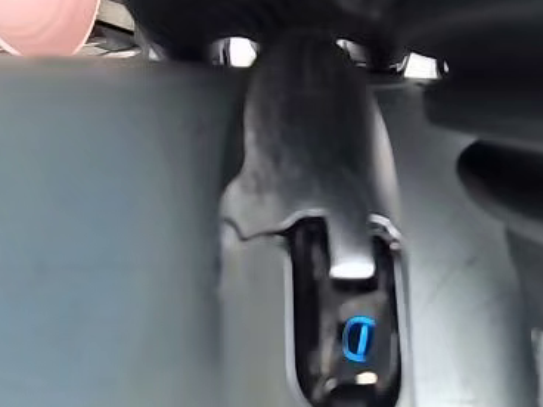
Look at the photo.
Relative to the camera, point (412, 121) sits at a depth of 3.0 in.
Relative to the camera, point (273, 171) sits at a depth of 2.8 in.
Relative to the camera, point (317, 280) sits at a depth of 2.6 in.
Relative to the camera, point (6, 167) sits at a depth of 3.2 in.
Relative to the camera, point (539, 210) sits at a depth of 2.2 in.
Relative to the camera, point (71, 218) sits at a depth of 3.1 in.
